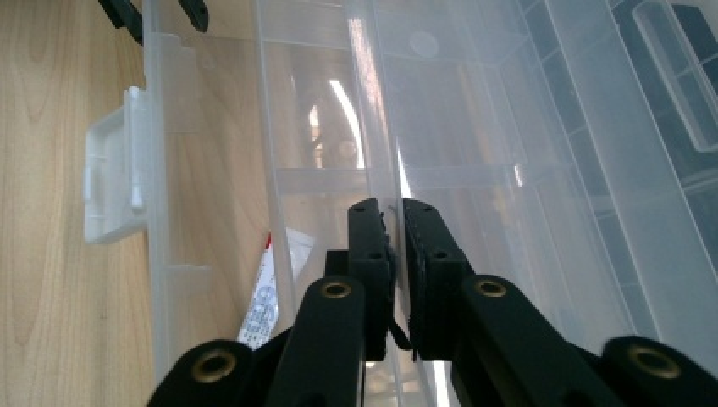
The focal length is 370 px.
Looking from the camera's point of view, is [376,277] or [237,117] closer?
[376,277]

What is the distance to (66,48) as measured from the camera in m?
0.269

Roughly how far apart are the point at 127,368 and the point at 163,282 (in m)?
0.110

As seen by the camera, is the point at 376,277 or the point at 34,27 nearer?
the point at 376,277

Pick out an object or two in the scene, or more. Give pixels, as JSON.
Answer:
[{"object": "inner tray", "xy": [373, 102]}]

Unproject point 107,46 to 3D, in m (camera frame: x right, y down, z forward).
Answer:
(-0.192, -0.120, 0.279)

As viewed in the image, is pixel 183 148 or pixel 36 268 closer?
pixel 36 268

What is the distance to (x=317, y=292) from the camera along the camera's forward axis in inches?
2.77

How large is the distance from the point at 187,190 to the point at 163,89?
0.094 m

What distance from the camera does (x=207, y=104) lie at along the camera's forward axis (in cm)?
29.3

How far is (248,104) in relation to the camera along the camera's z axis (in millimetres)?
305

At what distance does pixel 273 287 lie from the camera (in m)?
0.256

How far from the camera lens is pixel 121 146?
197 millimetres

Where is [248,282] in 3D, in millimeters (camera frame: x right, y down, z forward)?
(-78, 56, 260)

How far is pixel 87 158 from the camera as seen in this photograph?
0.666 feet

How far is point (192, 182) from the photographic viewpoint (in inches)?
10.59

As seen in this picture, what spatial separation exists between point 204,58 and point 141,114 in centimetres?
15.2

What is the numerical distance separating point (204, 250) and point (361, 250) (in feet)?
0.675
